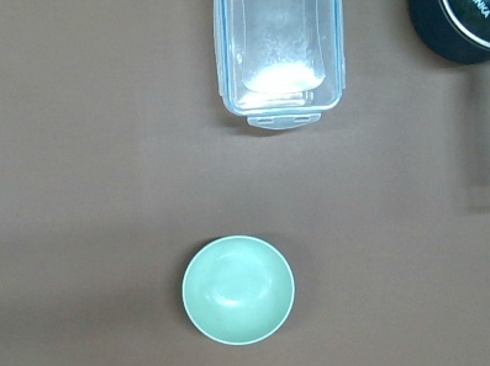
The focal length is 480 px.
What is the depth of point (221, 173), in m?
0.601
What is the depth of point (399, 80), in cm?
58.9
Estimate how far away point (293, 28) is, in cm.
54.3
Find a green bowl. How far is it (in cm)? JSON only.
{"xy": [237, 284], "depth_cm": 61.1}
